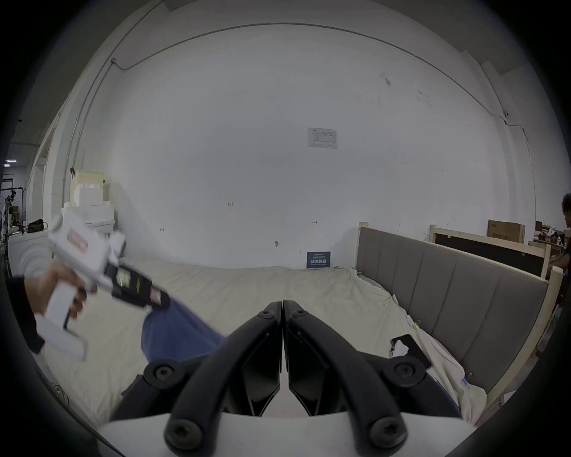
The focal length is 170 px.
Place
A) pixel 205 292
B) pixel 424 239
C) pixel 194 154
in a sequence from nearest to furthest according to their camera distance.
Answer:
1. pixel 205 292
2. pixel 194 154
3. pixel 424 239

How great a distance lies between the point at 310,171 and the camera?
3.759 ft

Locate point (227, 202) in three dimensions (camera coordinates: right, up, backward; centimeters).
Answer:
(-41.5, 18.7, -115.3)

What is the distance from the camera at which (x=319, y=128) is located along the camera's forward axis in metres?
1.110

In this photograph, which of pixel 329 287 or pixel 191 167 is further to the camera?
pixel 191 167

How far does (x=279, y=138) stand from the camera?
1114 mm

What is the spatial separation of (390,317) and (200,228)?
1.275m

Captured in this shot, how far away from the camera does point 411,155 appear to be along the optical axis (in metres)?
1.137

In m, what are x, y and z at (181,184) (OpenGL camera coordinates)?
(-0.810, 0.342, -1.127)

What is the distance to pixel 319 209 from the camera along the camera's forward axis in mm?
1174

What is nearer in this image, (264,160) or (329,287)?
(329,287)

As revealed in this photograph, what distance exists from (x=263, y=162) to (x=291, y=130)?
321 mm

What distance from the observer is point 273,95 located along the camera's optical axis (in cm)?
106.9

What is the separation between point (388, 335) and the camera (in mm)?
423

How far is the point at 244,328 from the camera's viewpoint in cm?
7.1

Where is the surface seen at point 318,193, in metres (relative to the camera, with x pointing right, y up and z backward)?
(0.230, 0.250, -1.162)

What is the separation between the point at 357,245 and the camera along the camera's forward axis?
3.952 feet

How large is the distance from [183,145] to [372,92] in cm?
171.2

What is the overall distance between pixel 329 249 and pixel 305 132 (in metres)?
0.881

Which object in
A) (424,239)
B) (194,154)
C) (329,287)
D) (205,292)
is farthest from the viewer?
(424,239)

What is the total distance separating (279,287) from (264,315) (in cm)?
83.5

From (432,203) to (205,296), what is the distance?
1.924 metres

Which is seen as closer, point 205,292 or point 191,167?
point 205,292
